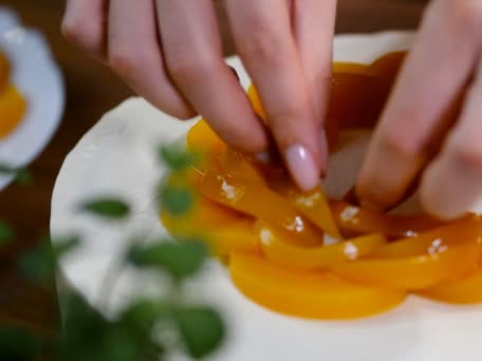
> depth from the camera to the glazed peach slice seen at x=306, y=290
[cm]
40.8cm, roughly.
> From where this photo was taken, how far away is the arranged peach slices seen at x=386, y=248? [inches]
Somewhere near 16.2in.
